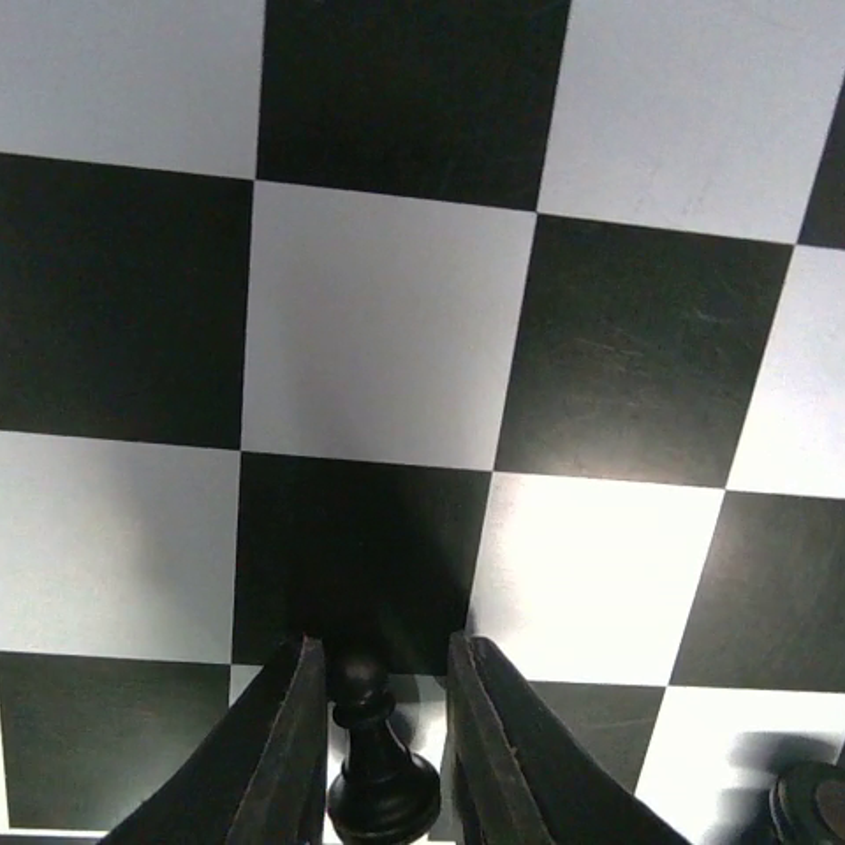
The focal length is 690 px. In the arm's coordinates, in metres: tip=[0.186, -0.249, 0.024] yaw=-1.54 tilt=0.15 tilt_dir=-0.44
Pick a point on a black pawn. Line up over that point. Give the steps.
Black pawn: pixel (382, 801)
Where the gripper would land: (388, 679)
Error right in the image ~ -0.001 m
Error up in the image ~ -0.011 m
Image right, in the arm's axes = (cos(yaw), sin(yaw)) = (cos(-1.54), sin(-1.54)) = (0.031, -1.000)
Image up, in the arm's axes = (-sin(yaw), cos(yaw)) = (1.000, 0.031)
Move = error right * image right + error up * image up = -0.001 * (0.031, -1.000) + (-0.011) * (1.000, 0.031) = (-0.011, 0.001) m
Goal = tip + move = (0.186, -0.249) + (-0.011, 0.001) = (0.175, -0.248) m
Distance to move = sqrt((-0.011)**2 + 0.001**2) = 0.011 m
Lined up before moving (within 0.02 m)? 0.011 < 0.02, so yes
